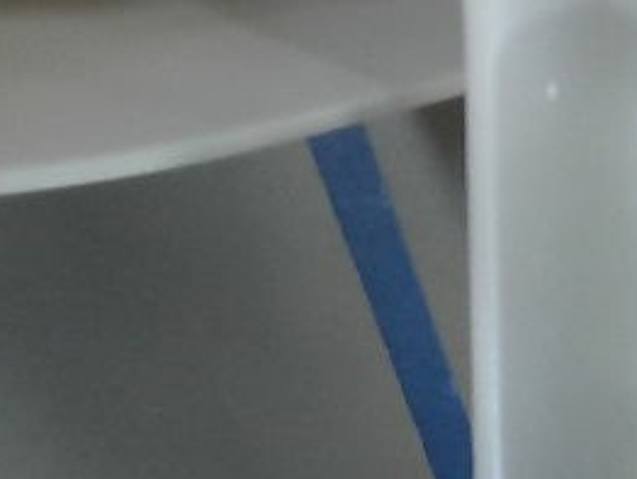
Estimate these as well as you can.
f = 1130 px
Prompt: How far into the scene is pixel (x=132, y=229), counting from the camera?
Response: Approximately 19.9 centimetres

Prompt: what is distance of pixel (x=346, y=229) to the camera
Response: Approximately 19.2 centimetres

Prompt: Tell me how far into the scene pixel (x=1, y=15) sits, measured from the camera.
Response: Approximately 18.2 centimetres

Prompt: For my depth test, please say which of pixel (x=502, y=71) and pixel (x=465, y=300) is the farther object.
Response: Pixel (x=465, y=300)

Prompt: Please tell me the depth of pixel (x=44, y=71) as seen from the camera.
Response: Approximately 18.7 centimetres

